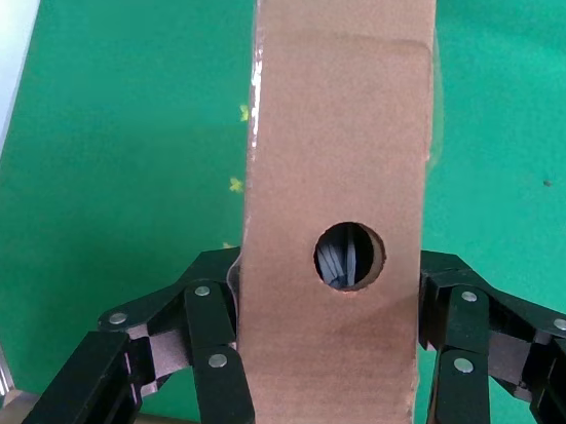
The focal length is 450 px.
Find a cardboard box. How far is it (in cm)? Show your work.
Position in the image: (340, 124)
Edges: (245, 197), (421, 208)
Span in the image = sqrt((421 - 245)^2 + (208 - 197)^2) = 176 px
Actual span: about 4.9 cm
Distance from the camera = focal length * actual span / span in the image = 450 * 4.9 / 176 = 12.5 cm
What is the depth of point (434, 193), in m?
0.39
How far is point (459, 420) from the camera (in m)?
0.08
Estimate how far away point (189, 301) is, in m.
0.11
